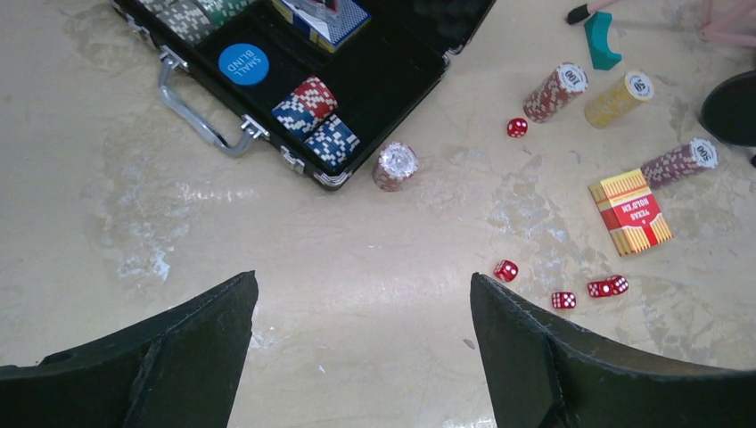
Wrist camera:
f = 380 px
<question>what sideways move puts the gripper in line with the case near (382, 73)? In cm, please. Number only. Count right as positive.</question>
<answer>0.7</answer>
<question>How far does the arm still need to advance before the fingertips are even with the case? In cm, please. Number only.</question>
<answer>32.7</answer>
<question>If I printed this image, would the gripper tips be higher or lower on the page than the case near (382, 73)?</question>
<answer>lower</answer>
